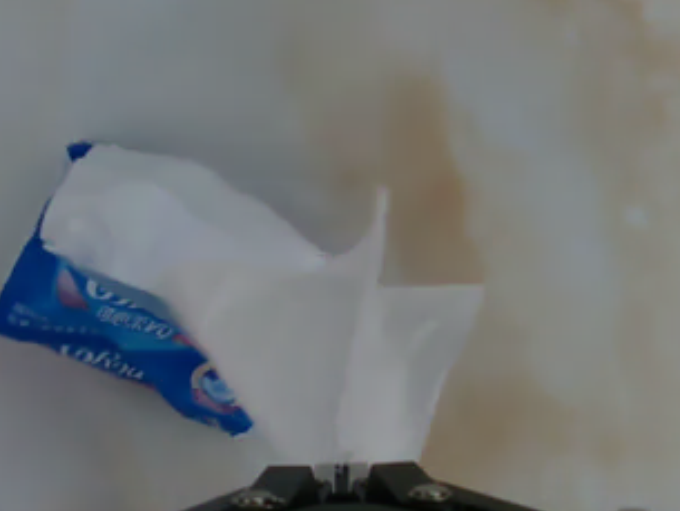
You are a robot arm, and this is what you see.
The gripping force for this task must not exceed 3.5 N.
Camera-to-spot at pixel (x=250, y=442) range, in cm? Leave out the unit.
52.7
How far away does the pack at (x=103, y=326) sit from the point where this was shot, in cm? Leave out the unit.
45.2
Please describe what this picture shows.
The picture shows a blue pack of tissues with a white tissue partly drawn out, lying on a pale surface with brownish patches.
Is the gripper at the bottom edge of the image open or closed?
Closed or nearly closed.
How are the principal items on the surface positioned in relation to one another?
The white tissue extends out of the blue pack and lies partly over it.
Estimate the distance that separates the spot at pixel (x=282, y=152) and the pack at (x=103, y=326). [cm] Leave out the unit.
12.4
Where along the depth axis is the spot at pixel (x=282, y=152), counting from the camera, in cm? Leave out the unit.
50.2
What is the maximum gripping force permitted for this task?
The maximum permitted gripping force is 3.5 N.
